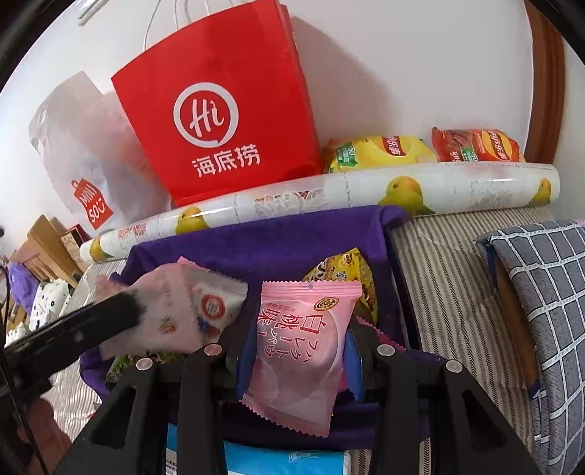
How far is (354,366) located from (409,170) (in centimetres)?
21.3

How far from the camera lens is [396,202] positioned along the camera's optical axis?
0.725ft

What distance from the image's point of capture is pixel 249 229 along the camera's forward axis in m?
0.255

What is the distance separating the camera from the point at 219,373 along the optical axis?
69 mm

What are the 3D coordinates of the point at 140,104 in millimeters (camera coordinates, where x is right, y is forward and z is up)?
(-189, 209, 167)

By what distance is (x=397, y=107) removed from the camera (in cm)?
29.8

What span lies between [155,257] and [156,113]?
7.47 inches

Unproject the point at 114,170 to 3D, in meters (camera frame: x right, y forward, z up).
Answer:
(-0.264, 0.260, 0.102)

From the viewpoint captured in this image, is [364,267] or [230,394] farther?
[364,267]

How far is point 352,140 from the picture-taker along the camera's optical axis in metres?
0.308

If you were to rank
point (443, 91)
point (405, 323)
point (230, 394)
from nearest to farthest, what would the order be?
point (230, 394) → point (405, 323) → point (443, 91)

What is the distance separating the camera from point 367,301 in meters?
0.152

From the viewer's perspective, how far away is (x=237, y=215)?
9.96 inches

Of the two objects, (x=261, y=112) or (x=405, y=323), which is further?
(x=261, y=112)

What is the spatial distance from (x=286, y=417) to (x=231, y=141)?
265 mm

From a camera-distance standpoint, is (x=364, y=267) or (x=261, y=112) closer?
(x=364, y=267)

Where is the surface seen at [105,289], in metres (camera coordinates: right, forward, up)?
(-0.109, 0.100, -0.028)

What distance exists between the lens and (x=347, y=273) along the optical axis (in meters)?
0.155

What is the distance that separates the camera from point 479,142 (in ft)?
0.830

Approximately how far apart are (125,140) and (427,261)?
44.1cm

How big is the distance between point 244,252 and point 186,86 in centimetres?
20.5

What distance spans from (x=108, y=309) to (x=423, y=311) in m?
0.225

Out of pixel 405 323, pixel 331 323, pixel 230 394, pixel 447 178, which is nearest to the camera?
pixel 230 394
